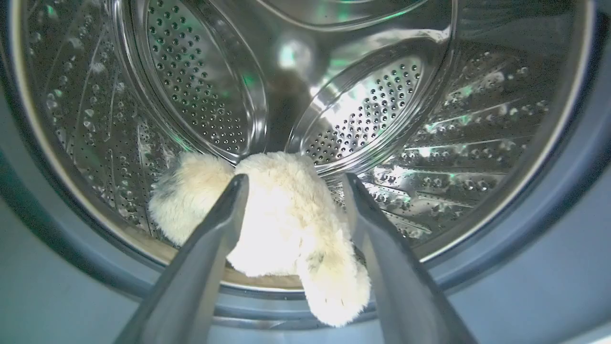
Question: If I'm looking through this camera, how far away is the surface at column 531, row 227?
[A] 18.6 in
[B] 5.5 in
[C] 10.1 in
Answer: B

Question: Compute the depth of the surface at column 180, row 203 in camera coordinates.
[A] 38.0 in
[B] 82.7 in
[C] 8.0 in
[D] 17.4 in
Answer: C

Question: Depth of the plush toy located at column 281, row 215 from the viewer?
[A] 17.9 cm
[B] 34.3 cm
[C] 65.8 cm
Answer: A

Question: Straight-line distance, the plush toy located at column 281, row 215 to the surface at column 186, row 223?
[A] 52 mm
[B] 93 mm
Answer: B

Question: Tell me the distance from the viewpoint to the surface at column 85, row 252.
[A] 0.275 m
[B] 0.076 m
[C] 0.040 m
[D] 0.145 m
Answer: D

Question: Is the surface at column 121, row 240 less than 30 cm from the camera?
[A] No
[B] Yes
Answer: B

